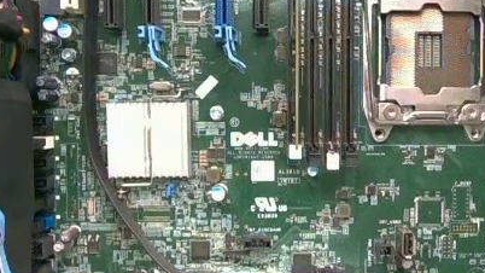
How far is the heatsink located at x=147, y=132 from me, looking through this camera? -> 0.261 meters or so.
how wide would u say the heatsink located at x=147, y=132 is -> I'd say 0.045 meters.
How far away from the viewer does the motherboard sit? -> Roughly 0.266 meters.
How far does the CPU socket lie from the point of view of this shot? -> I'd say 0.270 meters.
